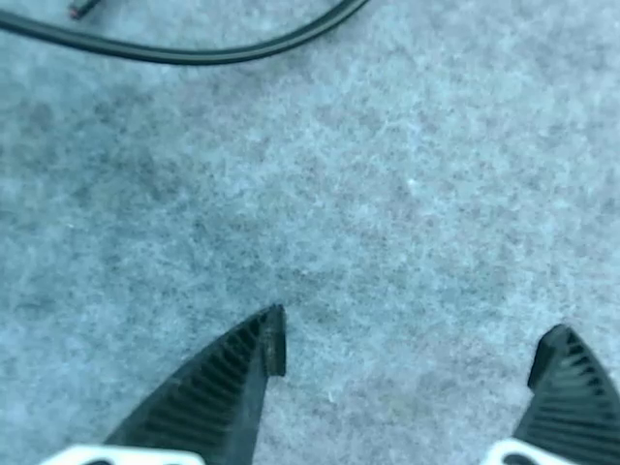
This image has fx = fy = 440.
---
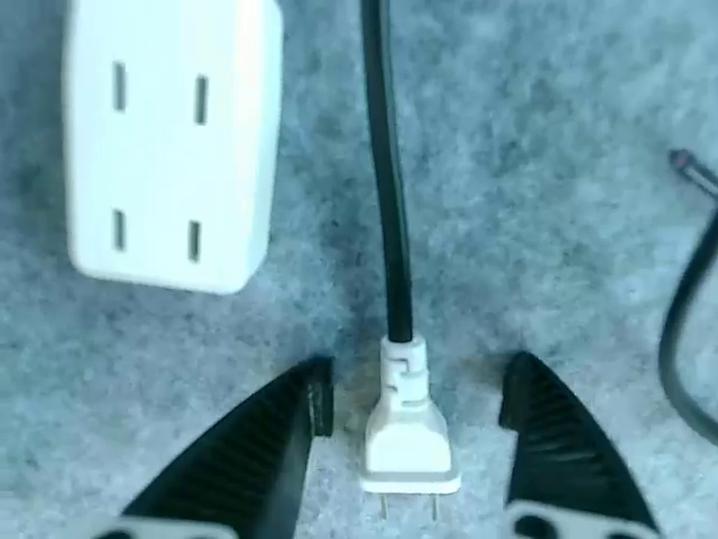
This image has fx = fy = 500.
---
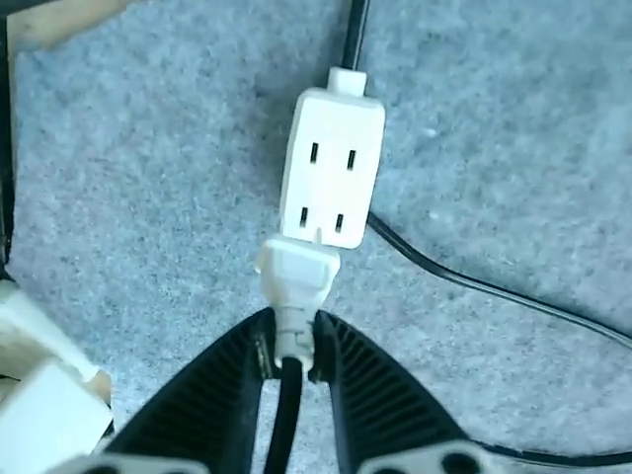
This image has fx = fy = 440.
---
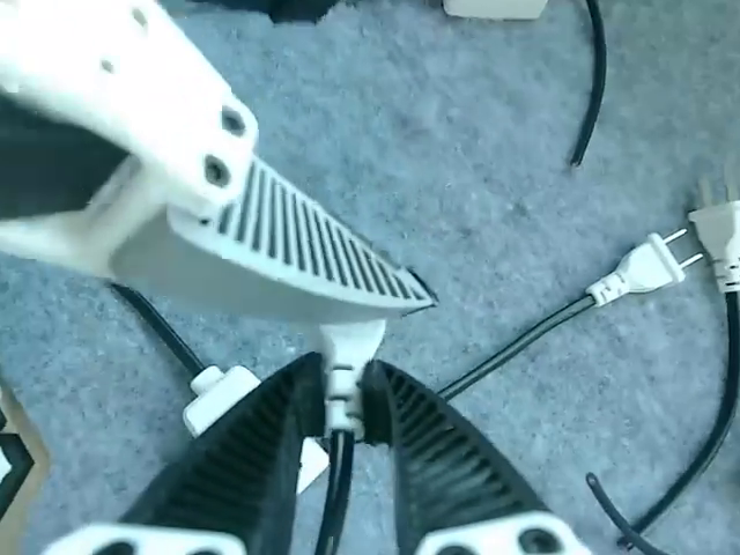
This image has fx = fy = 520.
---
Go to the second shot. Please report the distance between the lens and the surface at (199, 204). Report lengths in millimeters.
82
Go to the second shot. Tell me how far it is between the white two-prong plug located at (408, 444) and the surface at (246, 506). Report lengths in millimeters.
43
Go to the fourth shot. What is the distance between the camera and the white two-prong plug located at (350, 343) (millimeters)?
122
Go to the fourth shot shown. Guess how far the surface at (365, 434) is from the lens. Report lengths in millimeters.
119
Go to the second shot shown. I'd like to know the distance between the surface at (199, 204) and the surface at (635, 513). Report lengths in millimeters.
83
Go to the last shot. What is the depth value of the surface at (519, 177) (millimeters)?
233
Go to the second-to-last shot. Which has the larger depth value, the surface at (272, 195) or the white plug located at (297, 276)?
surface at (272, 195)
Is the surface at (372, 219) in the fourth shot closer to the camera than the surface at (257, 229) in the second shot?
nope
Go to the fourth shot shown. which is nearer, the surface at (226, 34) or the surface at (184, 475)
surface at (184, 475)
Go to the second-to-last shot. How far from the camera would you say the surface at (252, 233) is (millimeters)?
176
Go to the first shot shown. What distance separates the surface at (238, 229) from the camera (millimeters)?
115
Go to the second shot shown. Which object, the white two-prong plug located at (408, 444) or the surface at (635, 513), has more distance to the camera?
white two-prong plug located at (408, 444)
